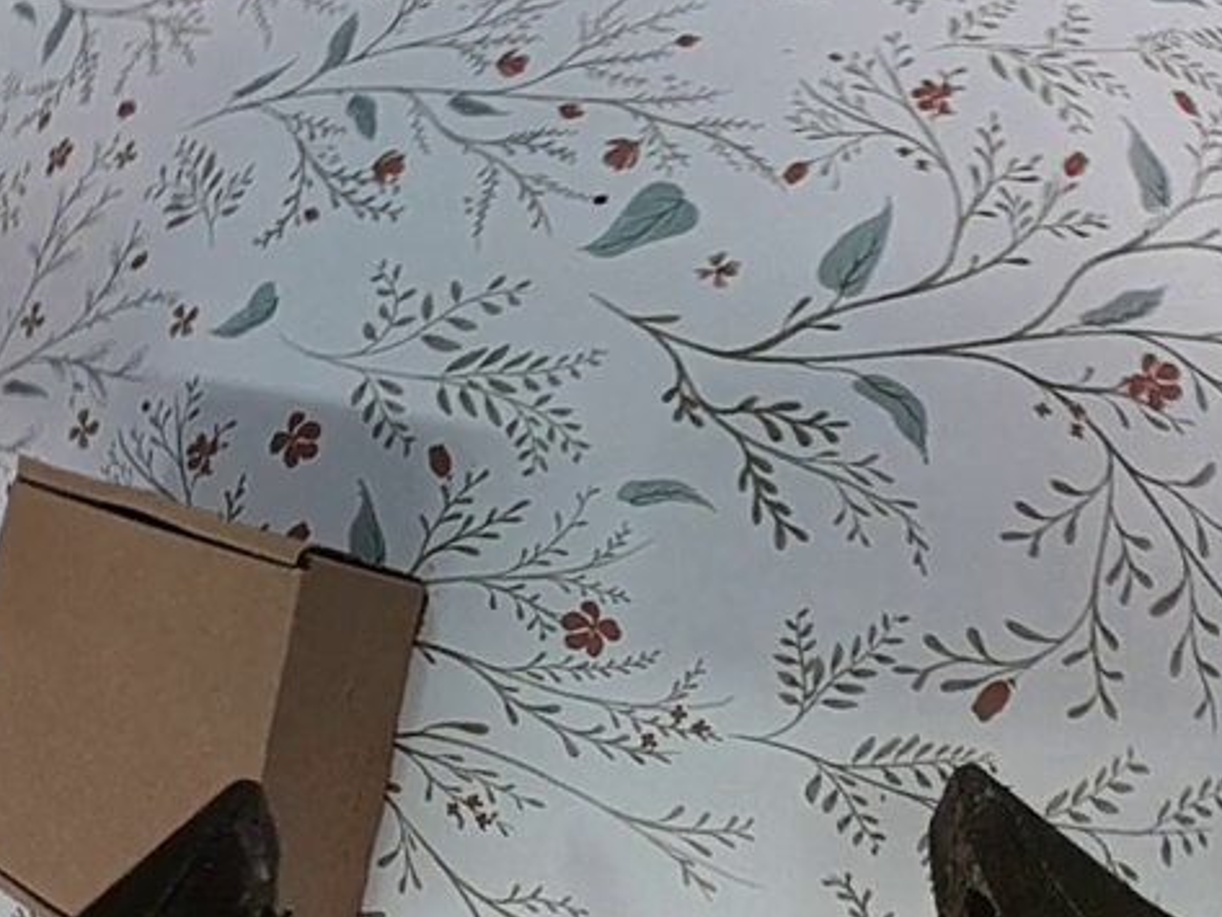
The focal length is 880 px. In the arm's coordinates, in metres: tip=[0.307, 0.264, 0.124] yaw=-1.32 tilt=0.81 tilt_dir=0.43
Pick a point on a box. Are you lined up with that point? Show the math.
Box: pixel (171, 652)
Spot straight below the gripper: (688, 758)
Gap right in the image ≈ -0.107 m
Gap up in the image ≈ 0.022 m
Image right, in the arm's axes = (cos(yaw), sin(yaw)) = (cos(-1.32), sin(-1.32)) = (0.248, -0.969)
Image up, in the arm's axes = (-sin(yaw), cos(yaw)) = (0.969, 0.248)
Move = gap right * image right + gap up * image up = -0.107 * (0.248, -0.969) + 0.022 * (0.969, 0.248) = (-0.005, 0.109) m
Goal = tip + move = (0.307, 0.264) + (-0.005, 0.109) = (0.302, 0.373) m
Length of the move = sqrt((-0.005)^2 + 0.109^2) = 0.109 m
Lined up (within 0.02 m)? 0.109 >= 0.02, so no
